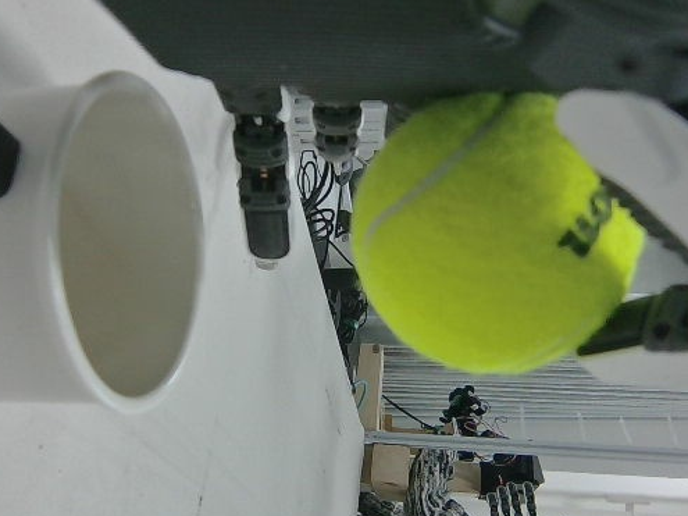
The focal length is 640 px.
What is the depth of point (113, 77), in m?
0.173
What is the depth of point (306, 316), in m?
0.892
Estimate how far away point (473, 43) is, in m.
0.086
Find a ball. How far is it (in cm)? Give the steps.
Position in the image: (489, 232)
Edges: (408, 119), (566, 355)
Size in pixels = √((566 - 408)² + (355 - 119)²) = 284 px
Actual size ≈ 6.4 cm
Depth = focal length × actual size / size in pixels = 640 × 6.4 / 284 = 14.4 cm
